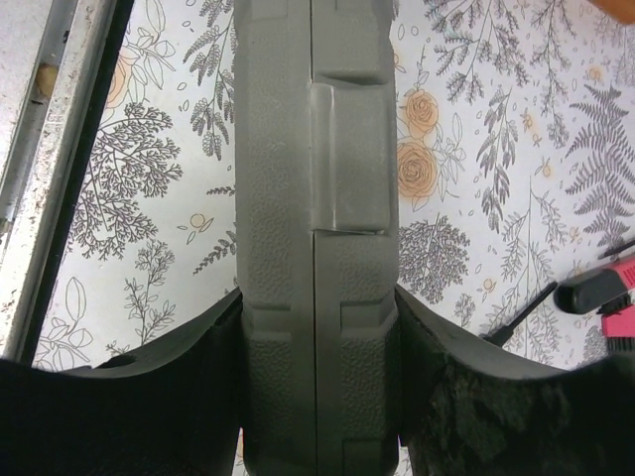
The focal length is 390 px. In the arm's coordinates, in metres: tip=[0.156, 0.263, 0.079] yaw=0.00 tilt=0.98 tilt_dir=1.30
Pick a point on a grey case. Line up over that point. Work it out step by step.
Grey case: pixel (316, 141)
Spot straight below the gripper: (319, 290)
Gap right in the image ≈ -0.018 m
Gap up in the image ≈ 0.043 m
Image right, in the arm's axes = (cos(yaw), sin(yaw)) = (cos(0.00), sin(0.00)) = (1.000, 0.000)
Image up, in the arm's axes = (-sin(yaw), cos(yaw)) = (0.000, 1.000)
Move = gap right × image right + gap up × image up = -0.018 × (1.000, 0.000) + 0.043 × (0.000, 1.000) = (-0.018, 0.043) m
Goal = tip + move = (0.156, 0.263) + (-0.018, 0.043) = (0.138, 0.306) m
Distance to move = √((-0.018)² + 0.043²) = 0.047 m
Lined up to begin with (within 0.02 m)? 0.047 ≥ 0.02, so no
